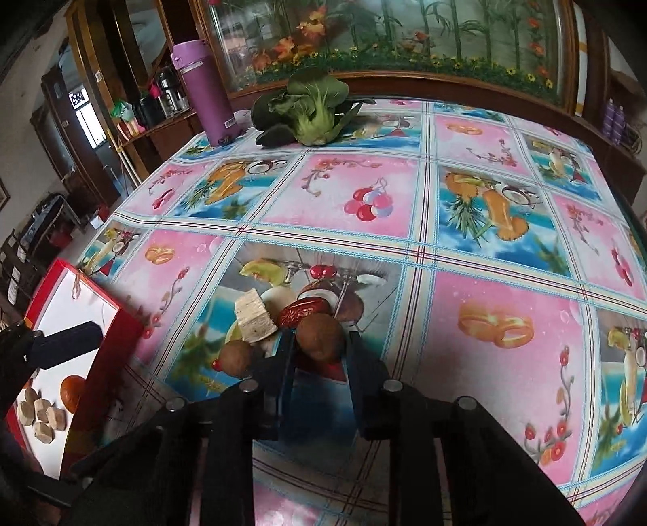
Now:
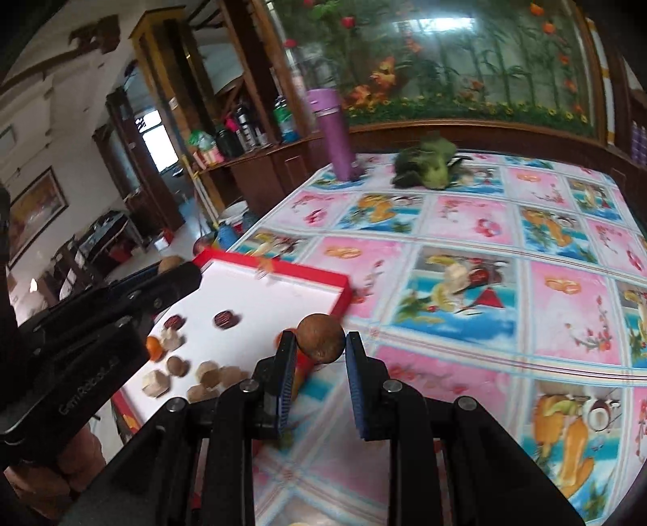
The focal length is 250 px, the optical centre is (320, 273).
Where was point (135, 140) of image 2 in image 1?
[68, 118]
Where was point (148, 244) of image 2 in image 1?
[86, 224]
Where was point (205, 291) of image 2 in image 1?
[56, 308]
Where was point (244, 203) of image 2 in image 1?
hidden
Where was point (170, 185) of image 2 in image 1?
[104, 159]
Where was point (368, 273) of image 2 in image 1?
[168, 290]
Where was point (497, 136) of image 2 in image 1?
[440, 90]
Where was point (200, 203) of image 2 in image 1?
[127, 175]
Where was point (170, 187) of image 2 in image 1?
[103, 161]
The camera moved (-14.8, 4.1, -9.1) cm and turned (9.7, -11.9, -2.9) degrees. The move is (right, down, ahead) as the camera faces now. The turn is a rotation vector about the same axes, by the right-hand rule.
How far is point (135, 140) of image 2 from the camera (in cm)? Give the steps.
In image 1: (68, 118)
Lens distortion: too large to triangulate
Depth: about 240.8 cm
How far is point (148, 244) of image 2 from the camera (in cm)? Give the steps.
In image 1: (86, 224)
Lens distortion: too large to triangulate
Depth: about 324.9 cm
